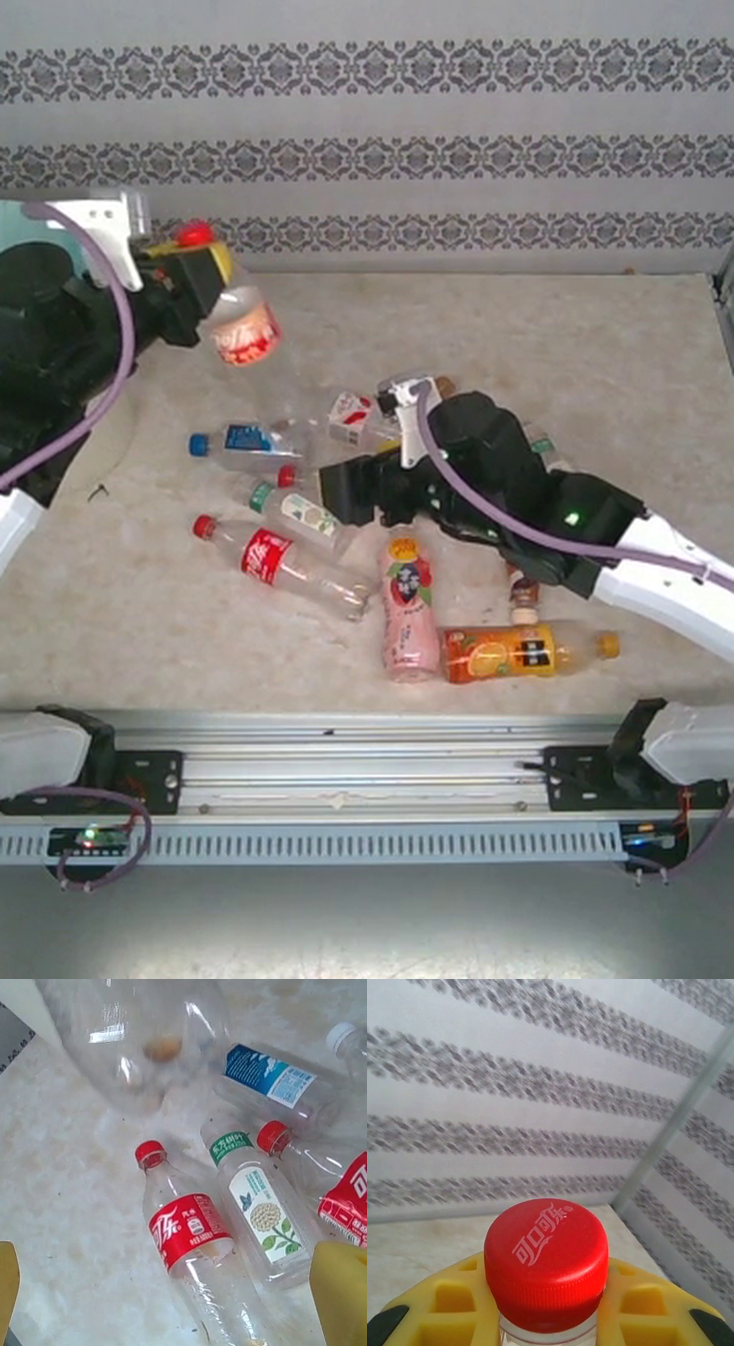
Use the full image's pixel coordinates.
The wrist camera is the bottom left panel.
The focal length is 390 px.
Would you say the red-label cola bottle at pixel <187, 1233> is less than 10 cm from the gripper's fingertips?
no
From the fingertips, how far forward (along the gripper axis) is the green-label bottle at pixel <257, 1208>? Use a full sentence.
Along where the gripper points, the separation between its tips and the green-label bottle at pixel <257, 1208> is 0.175 m.
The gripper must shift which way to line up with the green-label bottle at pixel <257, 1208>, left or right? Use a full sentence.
To line up with the green-label bottle at pixel <257, 1208>, the gripper must shift right.
